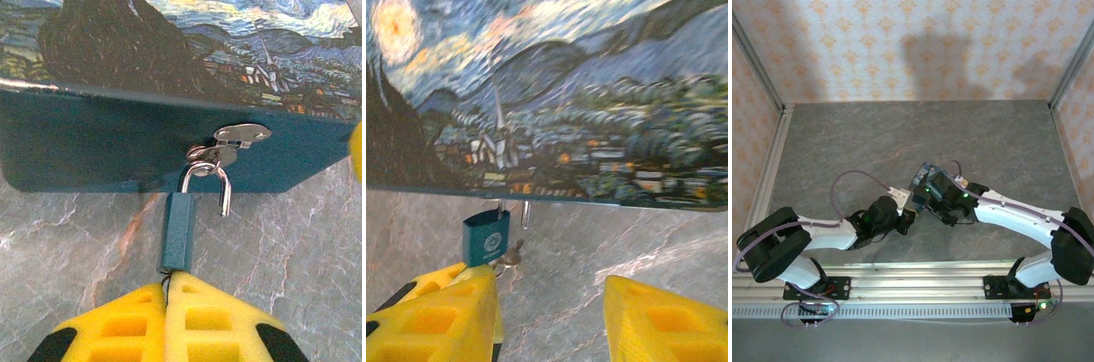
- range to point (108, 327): 0.07 meters
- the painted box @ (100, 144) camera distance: 0.10 meters
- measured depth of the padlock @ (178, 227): 0.09 meters
